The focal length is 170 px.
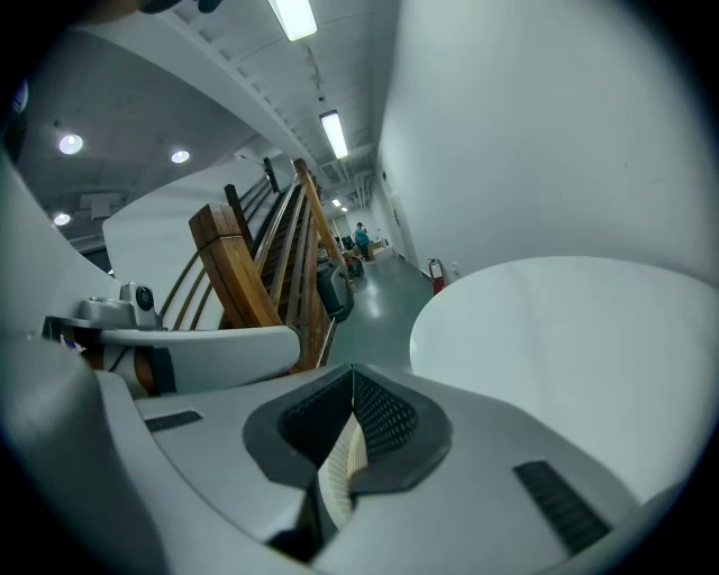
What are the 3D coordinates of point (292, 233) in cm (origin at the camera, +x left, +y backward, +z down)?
(58.5, -146.3, -44.2)

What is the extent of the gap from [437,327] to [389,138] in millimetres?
2379

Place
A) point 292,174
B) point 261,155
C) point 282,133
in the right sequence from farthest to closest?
point 292,174 → point 261,155 → point 282,133

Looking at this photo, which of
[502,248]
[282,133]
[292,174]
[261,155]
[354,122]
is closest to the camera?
[502,248]

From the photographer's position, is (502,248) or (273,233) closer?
(502,248)

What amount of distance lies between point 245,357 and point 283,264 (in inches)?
46.73

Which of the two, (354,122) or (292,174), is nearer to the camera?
(354,122)

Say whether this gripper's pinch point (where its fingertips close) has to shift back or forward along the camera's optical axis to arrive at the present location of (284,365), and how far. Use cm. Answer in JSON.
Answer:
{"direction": "back", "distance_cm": 2.0}

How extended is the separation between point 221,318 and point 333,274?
5.083 ft

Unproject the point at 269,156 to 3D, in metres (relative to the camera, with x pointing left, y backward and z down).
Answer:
(2.773, -4.302, -3.949)

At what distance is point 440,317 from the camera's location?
31.5 centimetres

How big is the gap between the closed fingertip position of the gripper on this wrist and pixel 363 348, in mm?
1677

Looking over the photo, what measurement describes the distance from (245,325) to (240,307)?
95 millimetres

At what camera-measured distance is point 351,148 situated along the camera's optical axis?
2.575m

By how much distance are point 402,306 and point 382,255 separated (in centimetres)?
319.0

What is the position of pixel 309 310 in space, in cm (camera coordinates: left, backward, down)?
(46.5, -162.0, 28.4)

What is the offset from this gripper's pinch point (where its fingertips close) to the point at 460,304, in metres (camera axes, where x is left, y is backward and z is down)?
(-0.226, -0.221, -0.003)

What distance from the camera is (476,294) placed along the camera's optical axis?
0.333 metres

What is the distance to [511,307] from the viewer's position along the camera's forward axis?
0.811 ft

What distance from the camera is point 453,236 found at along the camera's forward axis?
1.232m

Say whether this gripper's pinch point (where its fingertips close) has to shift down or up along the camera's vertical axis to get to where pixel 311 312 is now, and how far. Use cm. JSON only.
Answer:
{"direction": "down", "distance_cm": 26.2}

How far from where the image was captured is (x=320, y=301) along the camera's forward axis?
2029 millimetres

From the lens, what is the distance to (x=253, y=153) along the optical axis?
396.9 cm

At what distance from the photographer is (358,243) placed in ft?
17.592

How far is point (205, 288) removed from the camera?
1.706 meters

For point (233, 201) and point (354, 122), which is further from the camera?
point (233, 201)

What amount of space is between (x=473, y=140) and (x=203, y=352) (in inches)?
43.21
